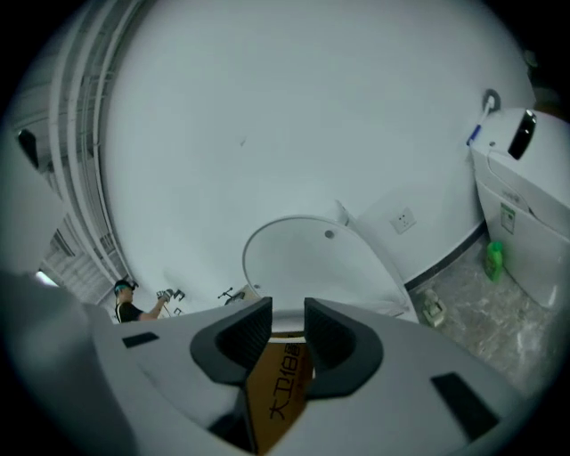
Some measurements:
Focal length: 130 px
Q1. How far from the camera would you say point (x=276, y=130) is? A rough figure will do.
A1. Close to 36 cm.

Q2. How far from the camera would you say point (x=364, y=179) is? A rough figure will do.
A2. Close to 38 cm.

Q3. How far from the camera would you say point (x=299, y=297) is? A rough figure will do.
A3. Close to 34 cm.

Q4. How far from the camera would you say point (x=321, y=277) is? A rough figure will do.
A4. Close to 29 cm.

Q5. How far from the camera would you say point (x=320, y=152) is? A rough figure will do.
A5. Close to 37 cm.

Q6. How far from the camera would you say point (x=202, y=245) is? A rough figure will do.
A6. Close to 69 cm.

